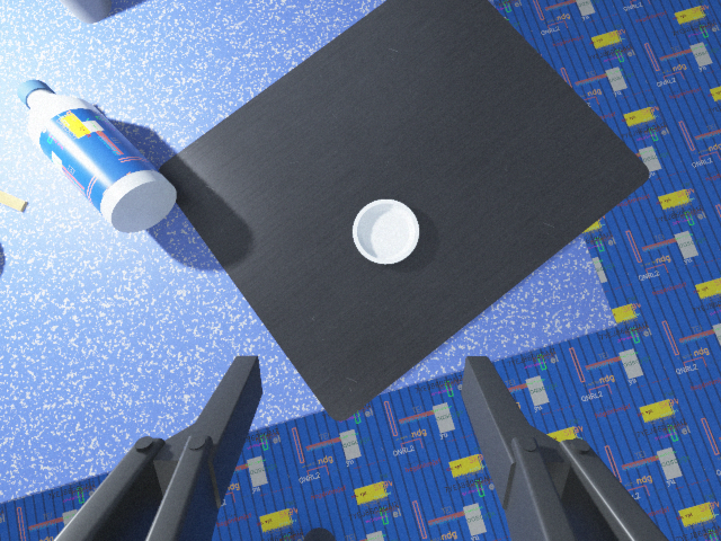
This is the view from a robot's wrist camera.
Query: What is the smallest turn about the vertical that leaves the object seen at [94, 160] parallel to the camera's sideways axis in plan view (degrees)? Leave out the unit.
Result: 44
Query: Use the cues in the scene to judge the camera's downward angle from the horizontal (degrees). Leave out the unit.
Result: 82
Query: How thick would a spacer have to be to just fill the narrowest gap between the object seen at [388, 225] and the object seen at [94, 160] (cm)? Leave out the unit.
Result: 18.4
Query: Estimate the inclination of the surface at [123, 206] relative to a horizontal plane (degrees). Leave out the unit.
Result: 89
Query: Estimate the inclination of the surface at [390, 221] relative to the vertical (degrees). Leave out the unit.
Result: 90
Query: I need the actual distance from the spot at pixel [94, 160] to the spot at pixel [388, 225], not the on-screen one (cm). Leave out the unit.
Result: 27.9
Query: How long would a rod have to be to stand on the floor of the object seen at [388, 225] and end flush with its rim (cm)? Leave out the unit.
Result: 0.8
